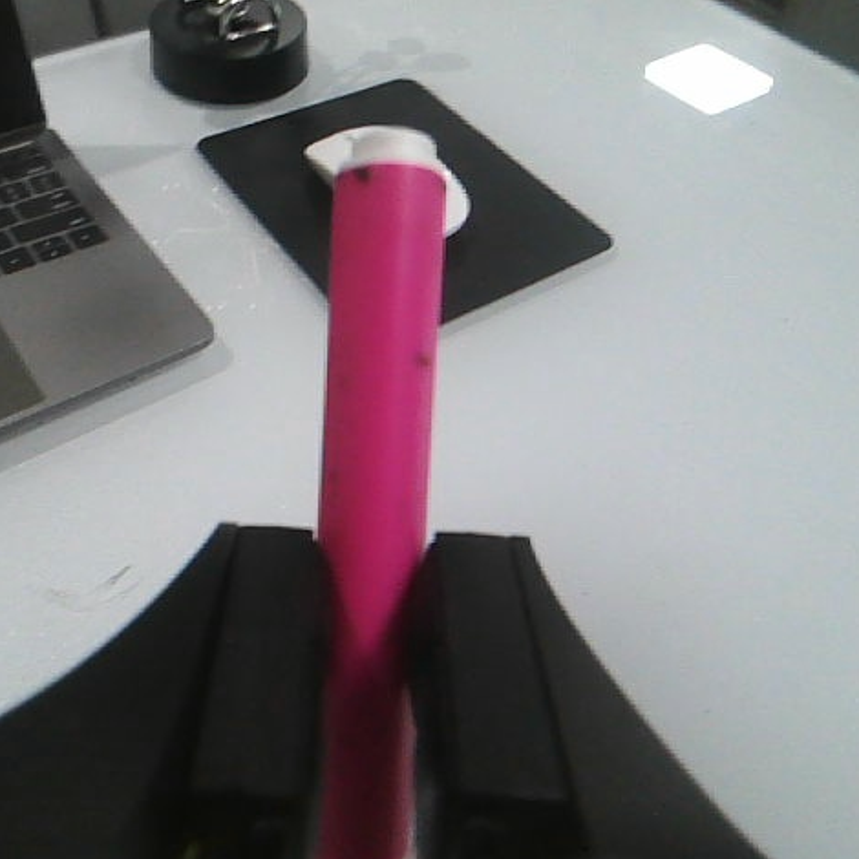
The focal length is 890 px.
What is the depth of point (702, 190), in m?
0.54
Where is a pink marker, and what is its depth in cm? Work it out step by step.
Pixel: (392, 189)
Edges: (320, 498), (426, 503)
Apparent span = sqrt((426 - 320)^2 + (503 - 498)^2) = 106 px
True span: about 1.4 cm
Distance from the camera = focal length * true span / apparent span = 890 * 1.4 / 106 = 11.8 cm
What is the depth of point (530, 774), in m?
0.07
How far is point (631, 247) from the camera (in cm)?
50.3
